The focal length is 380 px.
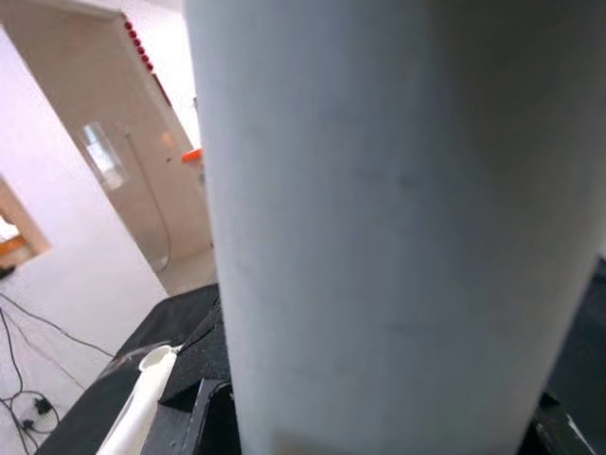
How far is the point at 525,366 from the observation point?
0.05m

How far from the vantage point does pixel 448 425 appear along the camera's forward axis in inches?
2.13

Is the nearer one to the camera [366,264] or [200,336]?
[366,264]

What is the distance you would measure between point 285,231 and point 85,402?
81.6cm

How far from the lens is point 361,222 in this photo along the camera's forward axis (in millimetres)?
43

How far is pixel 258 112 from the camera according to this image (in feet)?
0.14

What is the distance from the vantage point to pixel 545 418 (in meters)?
0.06

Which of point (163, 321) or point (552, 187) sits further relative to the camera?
point (163, 321)

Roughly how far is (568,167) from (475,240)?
12 mm

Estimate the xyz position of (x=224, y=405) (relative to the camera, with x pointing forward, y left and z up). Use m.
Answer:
(0.063, 0.013, -0.030)

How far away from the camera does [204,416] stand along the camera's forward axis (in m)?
0.06

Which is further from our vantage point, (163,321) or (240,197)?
(163,321)

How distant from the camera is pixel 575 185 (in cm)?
4.1

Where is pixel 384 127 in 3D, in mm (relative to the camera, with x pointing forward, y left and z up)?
(39, -8, 10)

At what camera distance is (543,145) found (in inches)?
1.54

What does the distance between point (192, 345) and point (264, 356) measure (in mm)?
25

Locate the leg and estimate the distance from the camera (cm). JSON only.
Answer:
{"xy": [378, 237], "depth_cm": 4.3}
